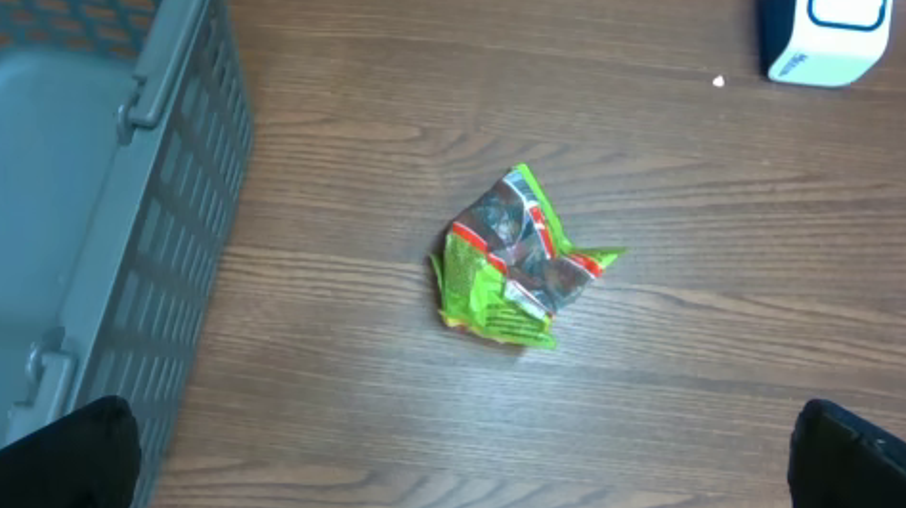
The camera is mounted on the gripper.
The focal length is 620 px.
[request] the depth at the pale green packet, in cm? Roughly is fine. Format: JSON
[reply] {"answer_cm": 48}
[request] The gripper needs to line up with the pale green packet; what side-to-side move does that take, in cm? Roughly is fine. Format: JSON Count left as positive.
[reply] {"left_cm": -4}
